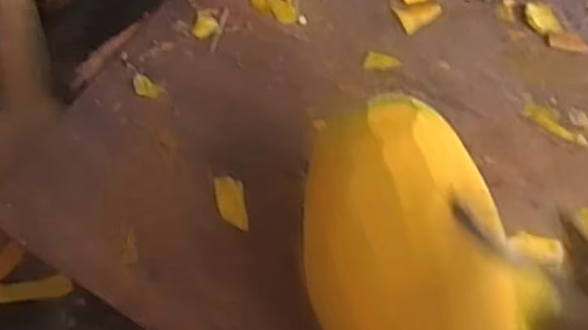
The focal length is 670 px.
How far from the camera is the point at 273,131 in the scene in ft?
1.934

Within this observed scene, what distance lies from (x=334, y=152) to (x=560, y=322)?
0.174m

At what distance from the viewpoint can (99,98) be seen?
0.587 metres

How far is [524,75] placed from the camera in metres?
0.663

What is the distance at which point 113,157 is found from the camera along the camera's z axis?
55.8cm

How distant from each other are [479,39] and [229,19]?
0.236 meters

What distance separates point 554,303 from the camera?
1.172 ft

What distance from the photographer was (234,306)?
515mm

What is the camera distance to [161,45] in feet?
2.059

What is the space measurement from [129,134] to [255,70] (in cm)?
13.4

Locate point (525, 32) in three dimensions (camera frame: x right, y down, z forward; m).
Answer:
(0.212, -0.128, 0.691)

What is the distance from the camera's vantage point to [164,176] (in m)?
0.551

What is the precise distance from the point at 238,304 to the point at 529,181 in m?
0.262

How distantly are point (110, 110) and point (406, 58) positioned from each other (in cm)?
27.9

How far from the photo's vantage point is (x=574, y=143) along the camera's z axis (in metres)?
0.628

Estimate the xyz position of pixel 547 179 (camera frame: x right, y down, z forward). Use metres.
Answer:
(0.200, 0.010, 0.606)

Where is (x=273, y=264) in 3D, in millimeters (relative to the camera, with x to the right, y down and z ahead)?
(-18, 77, 535)

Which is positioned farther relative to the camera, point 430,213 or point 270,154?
point 270,154

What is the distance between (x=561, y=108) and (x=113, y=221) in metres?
0.403
